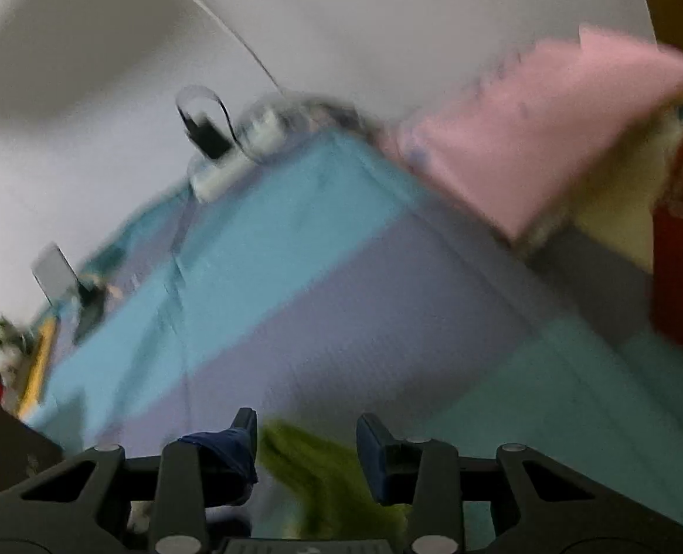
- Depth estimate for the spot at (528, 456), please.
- 8.7 cm
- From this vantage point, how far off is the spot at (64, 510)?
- 5.7 cm
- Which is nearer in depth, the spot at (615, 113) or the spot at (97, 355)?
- the spot at (615, 113)
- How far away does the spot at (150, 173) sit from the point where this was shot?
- 63.3 cm
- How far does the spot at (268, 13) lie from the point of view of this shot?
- 56.5 cm
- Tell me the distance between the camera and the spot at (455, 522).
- 6.5 cm
